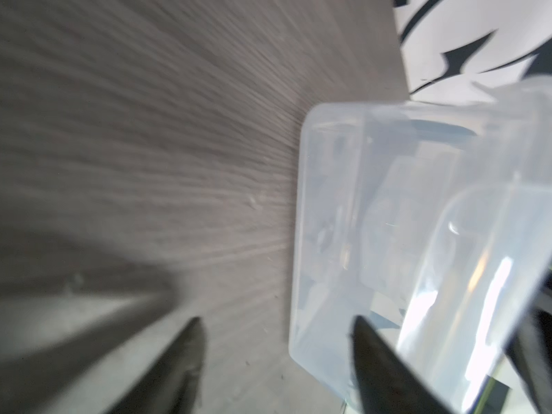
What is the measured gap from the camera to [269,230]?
138mm

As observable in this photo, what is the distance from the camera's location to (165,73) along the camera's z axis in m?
0.069

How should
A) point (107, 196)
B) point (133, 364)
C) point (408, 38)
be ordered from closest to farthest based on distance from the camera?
point (107, 196) → point (133, 364) → point (408, 38)

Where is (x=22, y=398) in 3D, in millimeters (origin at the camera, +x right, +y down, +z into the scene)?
(-68, 48, 63)

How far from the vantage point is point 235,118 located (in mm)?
95

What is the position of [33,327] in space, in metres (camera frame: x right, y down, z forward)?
(-0.063, 0.029, 0.061)

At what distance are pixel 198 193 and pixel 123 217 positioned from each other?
27 mm

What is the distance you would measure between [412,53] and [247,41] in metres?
0.356

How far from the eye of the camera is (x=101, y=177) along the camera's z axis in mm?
63

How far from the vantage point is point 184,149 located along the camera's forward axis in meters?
0.081

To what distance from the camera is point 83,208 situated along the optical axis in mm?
62

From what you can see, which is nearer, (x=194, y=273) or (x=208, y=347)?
(x=194, y=273)

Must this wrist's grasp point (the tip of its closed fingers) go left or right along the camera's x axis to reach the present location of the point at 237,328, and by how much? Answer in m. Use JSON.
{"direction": "left", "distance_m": 0.022}

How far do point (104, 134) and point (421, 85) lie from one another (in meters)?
0.497

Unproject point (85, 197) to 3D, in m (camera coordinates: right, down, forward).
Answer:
(-0.051, -0.002, 0.062)

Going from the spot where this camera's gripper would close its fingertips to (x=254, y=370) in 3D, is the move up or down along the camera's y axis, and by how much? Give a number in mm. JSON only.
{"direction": "down", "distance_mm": 63}

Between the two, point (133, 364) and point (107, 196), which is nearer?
point (107, 196)

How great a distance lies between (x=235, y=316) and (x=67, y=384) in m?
0.075

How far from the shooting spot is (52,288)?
0.201 ft

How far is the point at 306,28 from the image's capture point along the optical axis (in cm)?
11.6

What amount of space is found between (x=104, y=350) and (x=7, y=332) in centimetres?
2.7

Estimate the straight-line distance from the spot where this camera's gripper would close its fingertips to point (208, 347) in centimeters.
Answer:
4.6

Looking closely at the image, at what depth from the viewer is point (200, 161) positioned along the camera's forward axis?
0.287ft

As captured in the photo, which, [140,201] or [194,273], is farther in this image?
[194,273]

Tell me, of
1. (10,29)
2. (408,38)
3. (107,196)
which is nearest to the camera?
(10,29)

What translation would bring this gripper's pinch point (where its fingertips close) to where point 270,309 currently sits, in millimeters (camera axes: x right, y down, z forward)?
(-3, 20, 70)

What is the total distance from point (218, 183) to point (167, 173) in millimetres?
23
